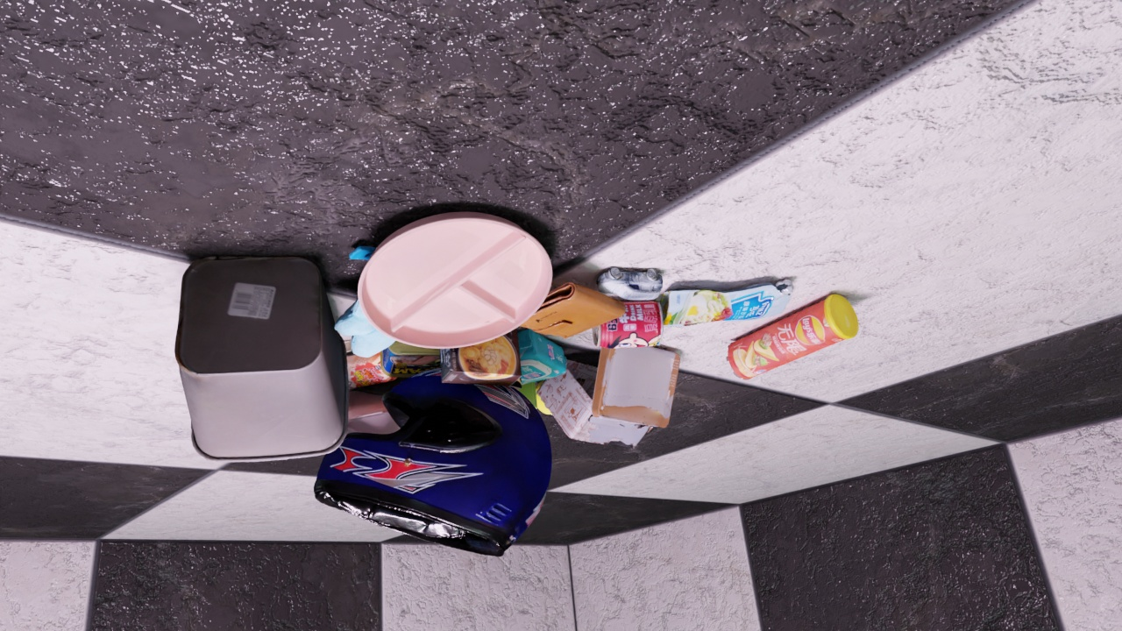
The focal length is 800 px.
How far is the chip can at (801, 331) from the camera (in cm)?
127.8
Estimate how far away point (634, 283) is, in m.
1.05
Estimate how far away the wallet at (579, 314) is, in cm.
107.1
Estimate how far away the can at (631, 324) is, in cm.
115.6
